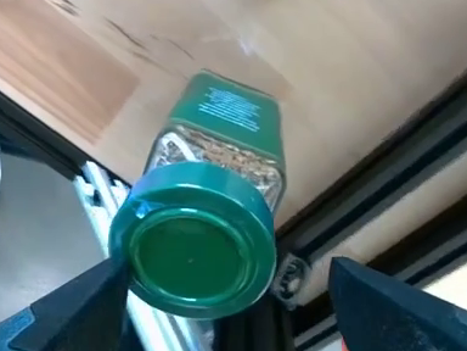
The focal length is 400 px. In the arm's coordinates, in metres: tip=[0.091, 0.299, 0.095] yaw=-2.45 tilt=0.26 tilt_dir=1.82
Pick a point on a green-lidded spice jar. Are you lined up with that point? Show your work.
Green-lidded spice jar: pixel (192, 252)
Spot straight below the gripper: (231, 272)
Offset right in the image ≈ -0.011 m
Offset up in the image ≈ 0.009 m
Image right, in the arm's axes = (cos(yaw), sin(yaw)) = (cos(-2.45), sin(-2.45)) = (-0.770, -0.638)
Image up, in the arm's axes = (-sin(yaw), cos(yaw)) = (0.638, -0.770)
Move = offset right · image right + offset up · image up = -0.011 · (-0.770, -0.638) + 0.009 · (0.638, -0.770) = (0.014, 0.000) m
New position = tip + move = (0.091, 0.299) + (0.014, 0.000) = (0.105, 0.299) m
Length of the move = √(0.014² + 0.000²) = 0.014 m
Lined up (within 0.02 m)? 0.014 < 0.02, so yes
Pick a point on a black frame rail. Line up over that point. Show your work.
Black frame rail: pixel (381, 193)
Spot straight below the gripper: (231, 272)
Offset right in the image ≈ 0.070 m
Offset up in the image ≈ -0.025 m, ignoring height (the point only appears above the landing spot because of the viewpoint)
Image right, in the arm's axes = (cos(yaw), sin(yaw)) = (cos(-2.45), sin(-2.45)) = (-0.770, -0.638)
Image up, in the arm's axes = (-sin(yaw), cos(yaw)) = (0.638, -0.770)
Move = offset right · image right + offset up · image up = 0.070 · (-0.770, -0.638) + (-0.025) · (0.638, -0.770) = (-0.070, -0.025) m
New position = tip + move = (0.091, 0.299) + (-0.070, -0.025) = (0.021, 0.274) m
Length of the move = √((-0.070)² + (-0.025)²) = 0.074 m
Lined up before moving (within 0.02 m)? 0.074 ≥ 0.02, so no
